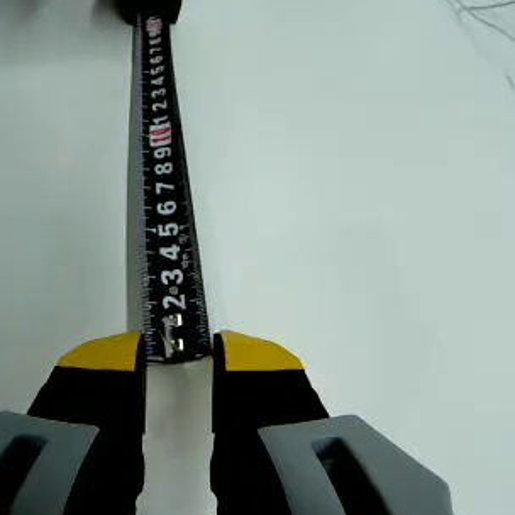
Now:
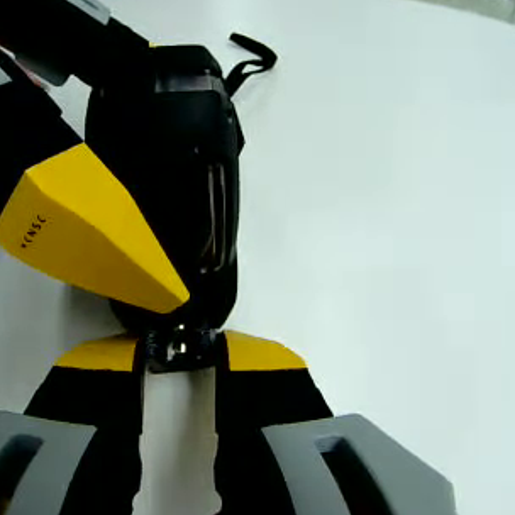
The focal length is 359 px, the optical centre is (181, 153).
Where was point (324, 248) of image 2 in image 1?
[240, 2]
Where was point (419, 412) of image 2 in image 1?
[300, 77]
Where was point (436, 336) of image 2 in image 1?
[312, 49]
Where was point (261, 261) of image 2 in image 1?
[203, 2]
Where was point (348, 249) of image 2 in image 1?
[255, 5]
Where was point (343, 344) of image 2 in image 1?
[248, 37]
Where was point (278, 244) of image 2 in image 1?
out of view
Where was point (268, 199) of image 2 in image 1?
out of view
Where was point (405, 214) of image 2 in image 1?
[297, 0]
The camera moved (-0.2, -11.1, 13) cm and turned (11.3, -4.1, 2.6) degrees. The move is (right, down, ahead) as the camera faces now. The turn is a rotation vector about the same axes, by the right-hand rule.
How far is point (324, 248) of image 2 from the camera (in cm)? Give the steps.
Match in image 1: (240, 2)
Lens distortion: too large to triangulate
Depth ≈ 14.9 cm
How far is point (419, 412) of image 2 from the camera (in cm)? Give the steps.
Match in image 1: (300, 77)
Lens distortion: too large to triangulate
Depth ≈ 9.0 cm
